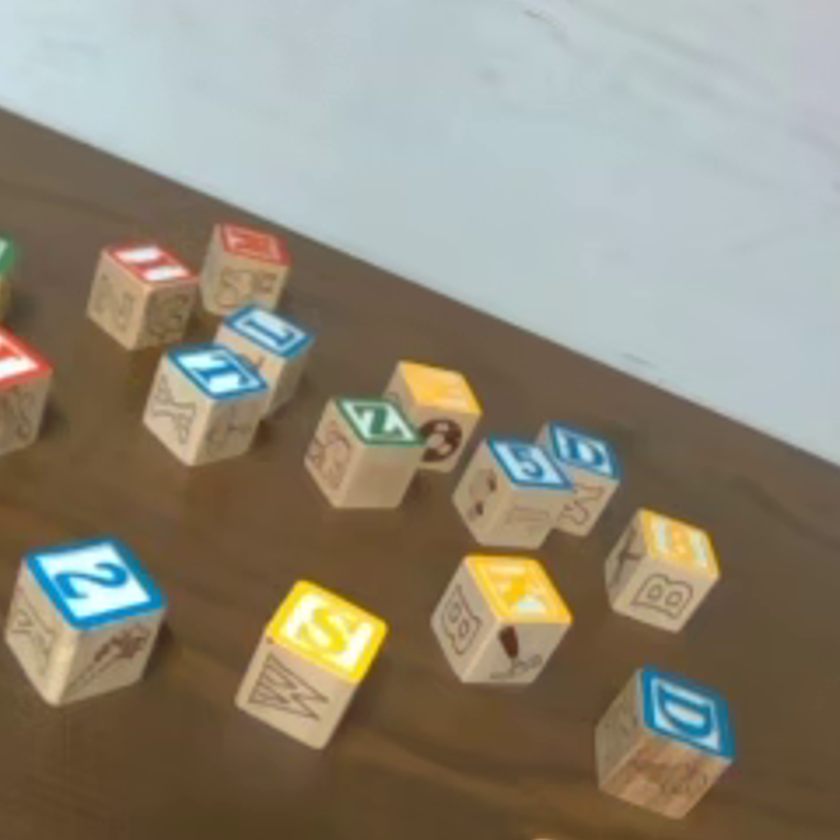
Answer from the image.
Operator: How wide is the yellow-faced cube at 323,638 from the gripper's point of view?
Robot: about 2.8 cm
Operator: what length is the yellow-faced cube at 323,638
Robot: about 4.1 cm
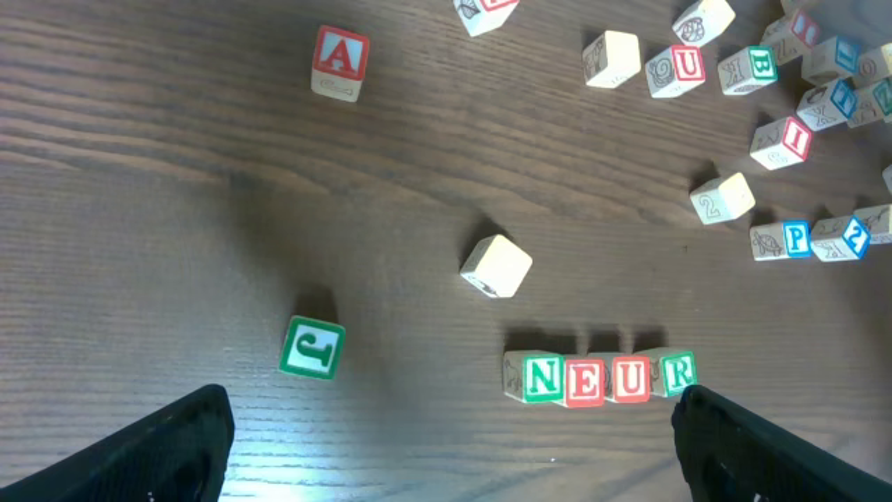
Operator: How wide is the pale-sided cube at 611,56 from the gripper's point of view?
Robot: about 4.2 cm
